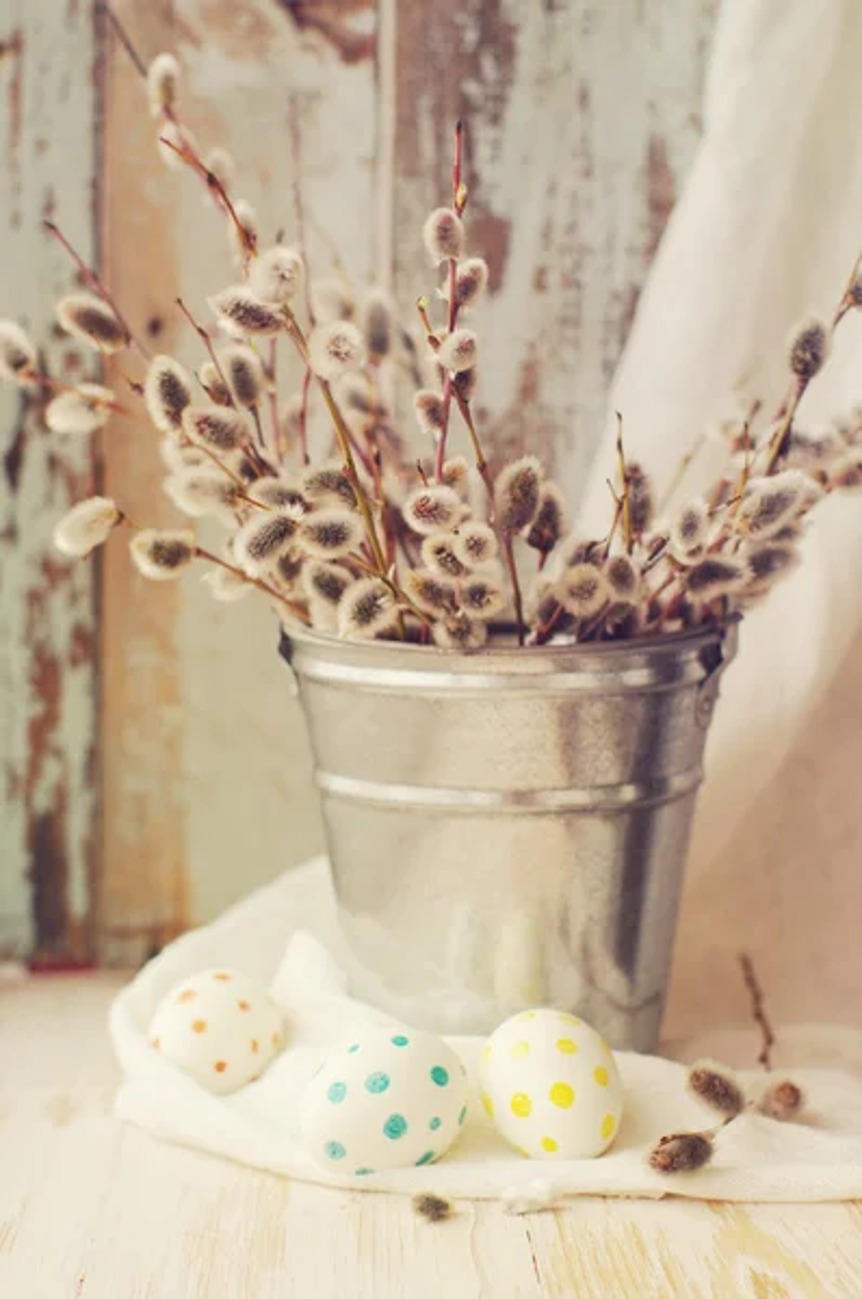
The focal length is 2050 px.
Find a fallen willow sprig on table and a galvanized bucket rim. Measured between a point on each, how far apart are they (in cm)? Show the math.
Fallen willow sprig on table: at (730, 1096), depth ≈ 68.8 cm
Galvanized bucket rim: at (510, 652), depth ≈ 70.9 cm
Offset across the image ≈ 16.6 cm
Depth offset = 70.9 - 68.8 = 2.1 cm
Straight-line distance = sqrt(offset across the image^2 + depth offset^2) = sqrt(16.6^2 + 2.1^2) = 16.7 cm
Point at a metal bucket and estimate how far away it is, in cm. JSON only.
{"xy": [512, 821], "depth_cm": 72.8}
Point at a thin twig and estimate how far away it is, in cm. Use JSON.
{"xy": [453, 304], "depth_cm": 67.5}
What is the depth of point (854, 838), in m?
0.823
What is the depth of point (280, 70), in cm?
86.7
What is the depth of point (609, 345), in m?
0.893
